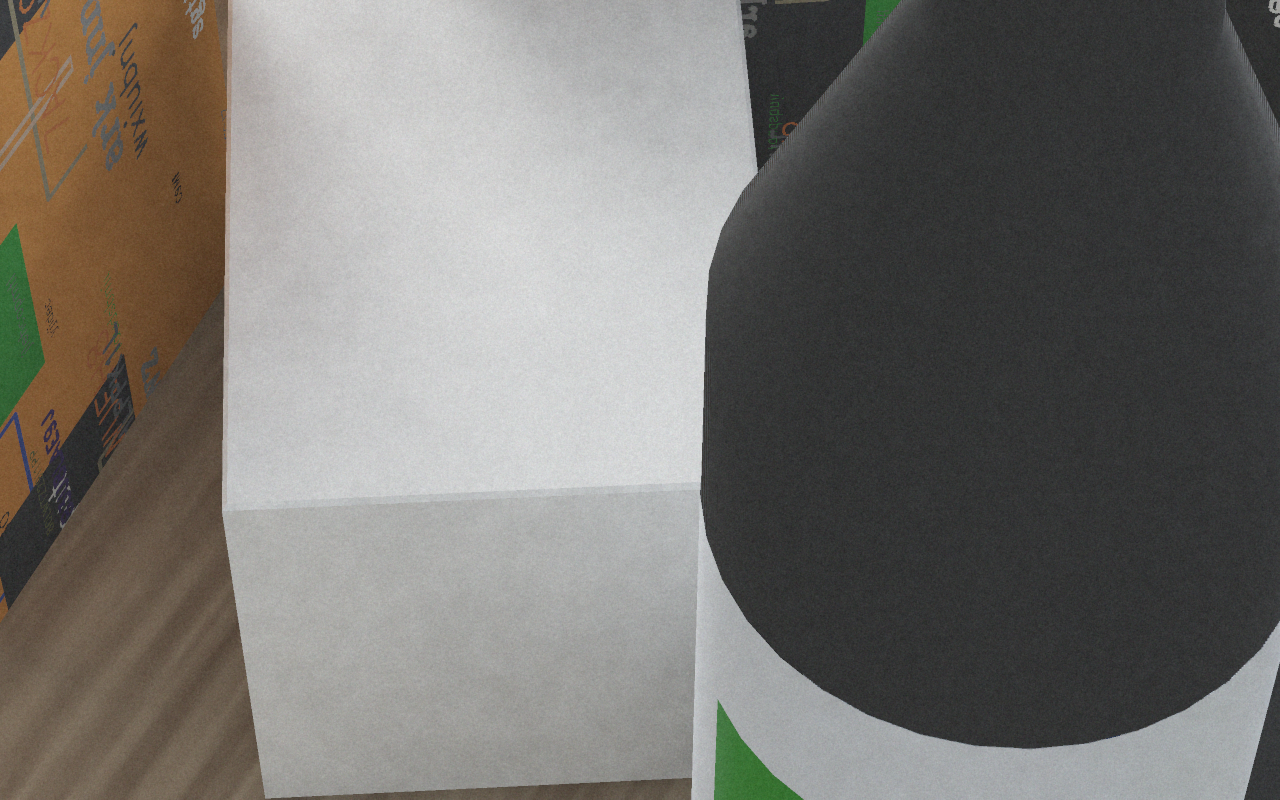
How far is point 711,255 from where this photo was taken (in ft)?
1.867

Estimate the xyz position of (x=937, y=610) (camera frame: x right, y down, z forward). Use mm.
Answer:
(34, 24, 417)

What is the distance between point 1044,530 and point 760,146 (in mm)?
281

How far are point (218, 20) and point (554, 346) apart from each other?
180mm

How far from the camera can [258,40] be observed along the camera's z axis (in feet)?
1.955

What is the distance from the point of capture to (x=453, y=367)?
21.88 inches

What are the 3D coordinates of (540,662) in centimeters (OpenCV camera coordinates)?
(-1.6, 4.1, 57.8)

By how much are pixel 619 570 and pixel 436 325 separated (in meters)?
0.047

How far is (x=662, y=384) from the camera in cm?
55.4

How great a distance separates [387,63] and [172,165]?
0.056 meters

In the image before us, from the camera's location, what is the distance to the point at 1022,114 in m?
0.382

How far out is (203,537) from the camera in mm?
638

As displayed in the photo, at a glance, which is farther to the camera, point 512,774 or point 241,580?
point 512,774

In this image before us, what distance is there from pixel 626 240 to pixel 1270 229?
0.600 feet

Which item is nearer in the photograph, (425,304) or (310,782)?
(425,304)

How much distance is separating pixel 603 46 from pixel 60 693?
142mm

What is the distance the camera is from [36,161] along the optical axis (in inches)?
22.75

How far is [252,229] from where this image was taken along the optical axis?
572 mm

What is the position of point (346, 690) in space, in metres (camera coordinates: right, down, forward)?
(-0.046, 0.046, 0.581)

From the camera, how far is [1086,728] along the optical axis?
0.435m
